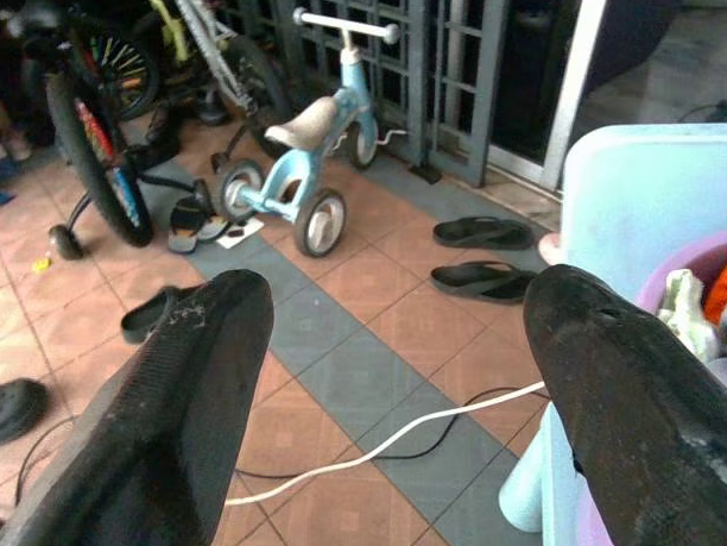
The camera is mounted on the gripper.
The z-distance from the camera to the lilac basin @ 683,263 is 31 cm.
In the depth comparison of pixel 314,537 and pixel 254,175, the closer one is pixel 314,537.
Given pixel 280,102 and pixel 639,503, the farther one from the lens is pixel 280,102.
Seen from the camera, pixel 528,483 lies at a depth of 68 cm.
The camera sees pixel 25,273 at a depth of 122 cm.
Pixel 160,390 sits 6 cm from the camera.
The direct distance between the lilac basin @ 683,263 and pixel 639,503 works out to 30 cm.
